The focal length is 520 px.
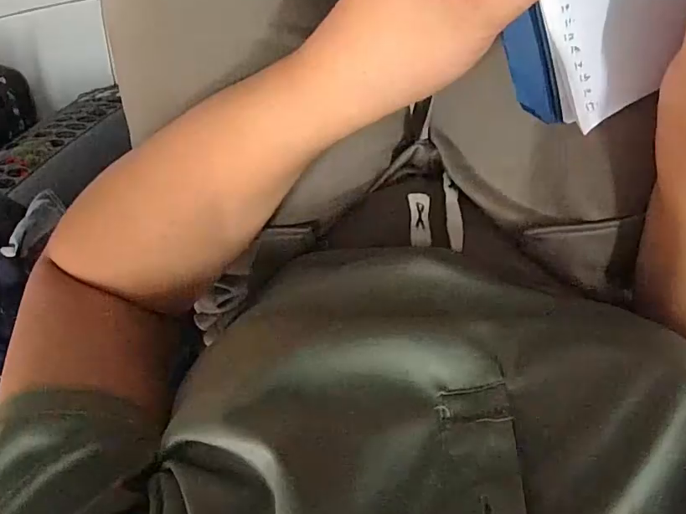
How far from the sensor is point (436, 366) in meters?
0.20

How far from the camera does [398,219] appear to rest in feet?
0.96

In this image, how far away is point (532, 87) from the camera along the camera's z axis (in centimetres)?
19.1

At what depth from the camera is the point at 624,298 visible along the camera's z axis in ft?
0.97

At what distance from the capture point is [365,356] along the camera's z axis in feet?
0.63

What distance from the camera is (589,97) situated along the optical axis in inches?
7.26

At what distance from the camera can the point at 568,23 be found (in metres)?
0.17
